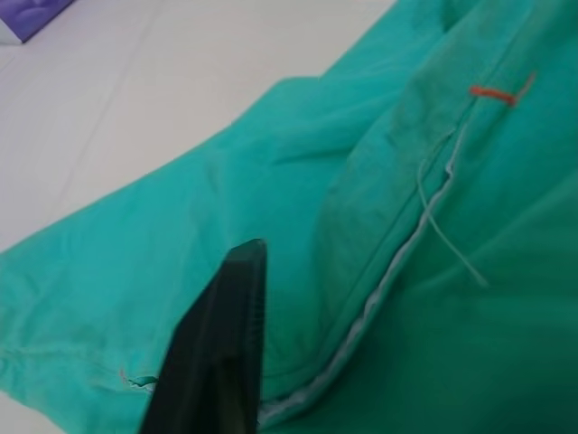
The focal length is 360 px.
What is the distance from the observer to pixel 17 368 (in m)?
0.151

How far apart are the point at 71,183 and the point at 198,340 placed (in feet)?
0.734

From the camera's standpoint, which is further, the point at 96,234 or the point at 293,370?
the point at 96,234

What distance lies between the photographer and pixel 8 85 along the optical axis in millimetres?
359

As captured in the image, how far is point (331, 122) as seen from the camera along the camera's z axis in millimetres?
146

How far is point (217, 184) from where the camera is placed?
154 mm

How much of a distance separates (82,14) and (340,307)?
1.635 feet

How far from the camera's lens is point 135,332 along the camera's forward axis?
0.139 metres

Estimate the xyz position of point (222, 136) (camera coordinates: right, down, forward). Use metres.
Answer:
(-0.035, -0.043, 0.182)

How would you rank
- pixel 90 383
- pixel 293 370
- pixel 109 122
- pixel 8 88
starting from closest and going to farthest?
pixel 293 370
pixel 90 383
pixel 109 122
pixel 8 88

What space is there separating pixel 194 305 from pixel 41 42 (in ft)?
1.570

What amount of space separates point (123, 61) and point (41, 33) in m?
0.193

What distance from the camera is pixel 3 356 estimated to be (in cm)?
15.4

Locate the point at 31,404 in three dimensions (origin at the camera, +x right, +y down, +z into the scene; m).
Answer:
(-0.105, 0.074, 0.142)

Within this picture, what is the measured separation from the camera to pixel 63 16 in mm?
433

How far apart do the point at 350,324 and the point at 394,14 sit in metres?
0.181

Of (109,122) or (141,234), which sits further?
(109,122)

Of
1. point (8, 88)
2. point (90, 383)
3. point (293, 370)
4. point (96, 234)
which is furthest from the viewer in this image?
point (8, 88)

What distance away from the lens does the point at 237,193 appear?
0.144 meters

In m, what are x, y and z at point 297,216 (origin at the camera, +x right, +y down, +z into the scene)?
(0.002, -0.001, 0.125)

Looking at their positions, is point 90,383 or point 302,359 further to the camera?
point 90,383

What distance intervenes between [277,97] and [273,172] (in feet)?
0.188

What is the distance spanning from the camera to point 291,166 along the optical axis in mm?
145
